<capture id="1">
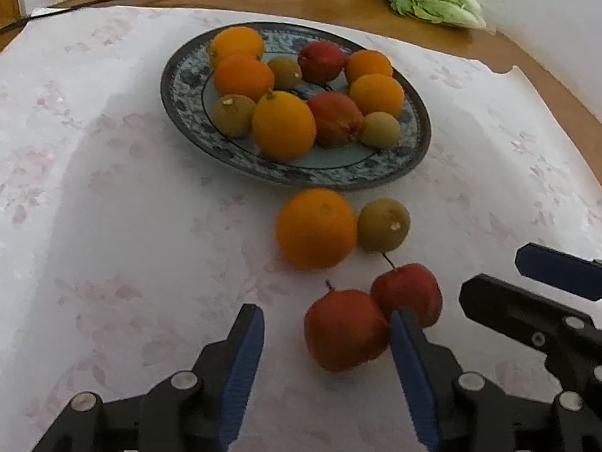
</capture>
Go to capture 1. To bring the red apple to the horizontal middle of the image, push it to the left.
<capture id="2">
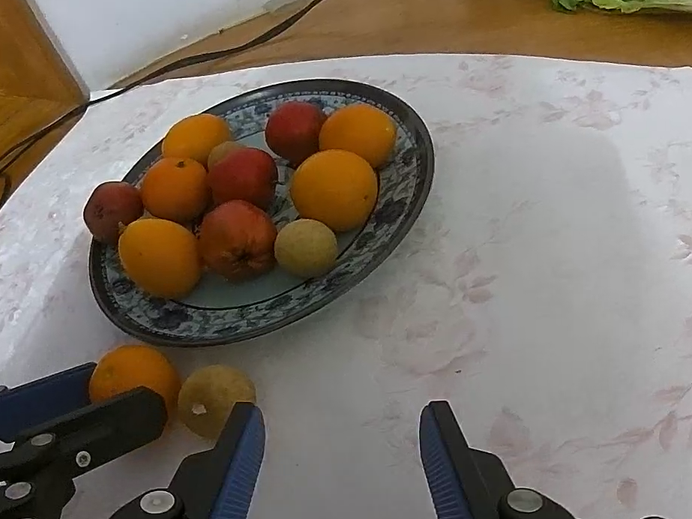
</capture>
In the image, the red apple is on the left.
